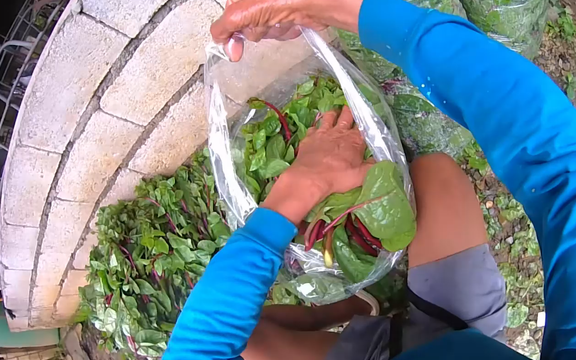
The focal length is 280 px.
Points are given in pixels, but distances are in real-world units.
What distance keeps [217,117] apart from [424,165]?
363 millimetres

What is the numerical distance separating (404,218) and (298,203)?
0.357ft

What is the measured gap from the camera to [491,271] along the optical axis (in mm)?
387

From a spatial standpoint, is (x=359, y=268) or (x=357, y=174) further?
(x=357, y=174)

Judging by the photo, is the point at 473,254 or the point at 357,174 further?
the point at 473,254

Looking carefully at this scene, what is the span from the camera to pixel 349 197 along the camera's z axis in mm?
323

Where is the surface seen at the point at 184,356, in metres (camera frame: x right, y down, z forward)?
(-0.108, 0.159, 0.217)

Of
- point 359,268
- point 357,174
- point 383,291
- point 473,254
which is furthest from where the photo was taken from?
point 383,291

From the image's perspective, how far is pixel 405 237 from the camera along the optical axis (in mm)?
259

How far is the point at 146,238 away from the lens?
80.1 centimetres

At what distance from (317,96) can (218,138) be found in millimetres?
172

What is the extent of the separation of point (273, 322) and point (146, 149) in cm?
69.0

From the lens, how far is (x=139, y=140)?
2.648 feet

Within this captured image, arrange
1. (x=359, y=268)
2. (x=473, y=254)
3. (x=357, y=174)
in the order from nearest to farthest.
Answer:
(x=359, y=268)
(x=357, y=174)
(x=473, y=254)

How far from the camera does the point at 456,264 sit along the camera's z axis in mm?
396

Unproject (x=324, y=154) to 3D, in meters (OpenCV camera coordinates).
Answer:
(0.040, -0.028, 0.313)

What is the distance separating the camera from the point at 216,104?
0.348 meters

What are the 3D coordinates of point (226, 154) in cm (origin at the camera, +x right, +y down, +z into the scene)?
(-8.0, -3.3, 35.5)

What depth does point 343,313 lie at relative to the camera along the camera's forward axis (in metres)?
0.658

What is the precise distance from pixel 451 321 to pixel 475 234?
0.162m

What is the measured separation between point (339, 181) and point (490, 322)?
0.377 meters

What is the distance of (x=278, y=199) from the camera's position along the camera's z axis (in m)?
0.296
